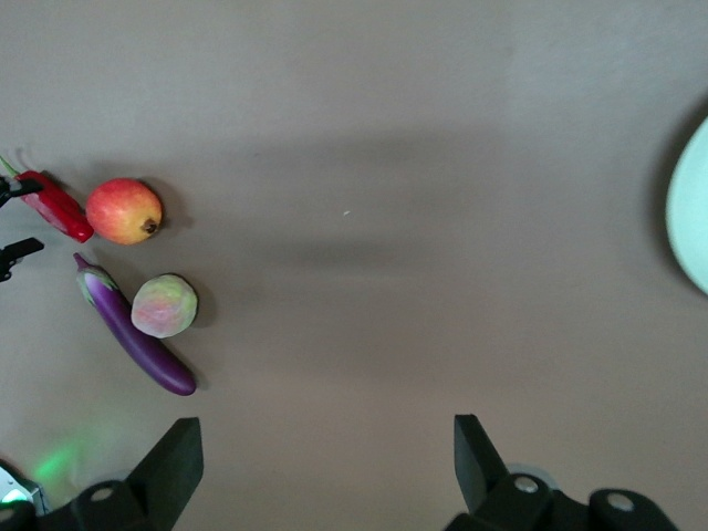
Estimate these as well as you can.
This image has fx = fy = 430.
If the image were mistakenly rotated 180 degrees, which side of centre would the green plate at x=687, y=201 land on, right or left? left
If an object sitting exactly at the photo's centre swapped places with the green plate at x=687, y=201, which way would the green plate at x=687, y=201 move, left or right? left
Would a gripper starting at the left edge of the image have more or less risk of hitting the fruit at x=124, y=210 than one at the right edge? more
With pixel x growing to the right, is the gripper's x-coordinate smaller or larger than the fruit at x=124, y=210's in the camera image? larger
